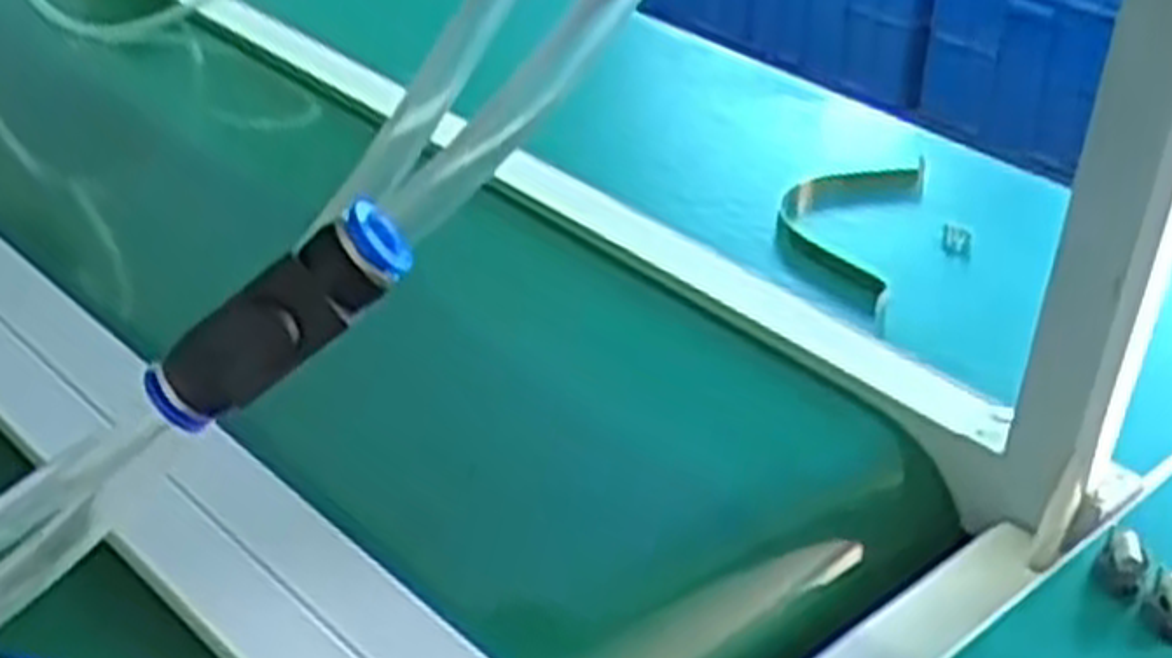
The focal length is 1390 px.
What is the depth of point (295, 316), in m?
0.218
